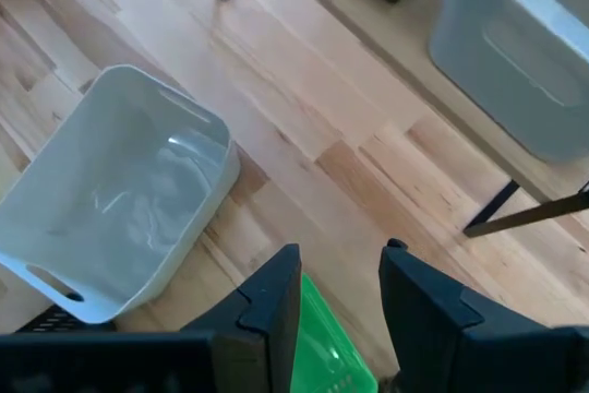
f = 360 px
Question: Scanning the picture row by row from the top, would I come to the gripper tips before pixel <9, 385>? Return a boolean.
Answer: True

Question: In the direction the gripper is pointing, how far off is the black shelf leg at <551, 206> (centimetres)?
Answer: ~10.6 cm

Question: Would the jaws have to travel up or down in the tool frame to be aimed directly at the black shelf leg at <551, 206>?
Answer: Down

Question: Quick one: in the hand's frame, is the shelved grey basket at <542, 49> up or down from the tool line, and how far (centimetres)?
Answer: Up: 6.2 cm

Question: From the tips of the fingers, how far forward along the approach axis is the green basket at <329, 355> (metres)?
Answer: ~0.164 m

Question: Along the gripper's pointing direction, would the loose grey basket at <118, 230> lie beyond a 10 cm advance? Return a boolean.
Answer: True

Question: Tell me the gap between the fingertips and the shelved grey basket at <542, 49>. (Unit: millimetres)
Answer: ~137 mm

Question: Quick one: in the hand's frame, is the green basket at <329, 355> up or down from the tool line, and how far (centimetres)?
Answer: Down: 20.0 cm

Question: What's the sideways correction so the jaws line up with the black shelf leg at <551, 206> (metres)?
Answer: Right: 0.138 m

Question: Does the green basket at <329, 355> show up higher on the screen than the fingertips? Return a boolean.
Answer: False

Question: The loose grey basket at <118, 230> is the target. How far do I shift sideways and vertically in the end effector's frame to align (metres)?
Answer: Left: 0.207 m, down: 0.103 m

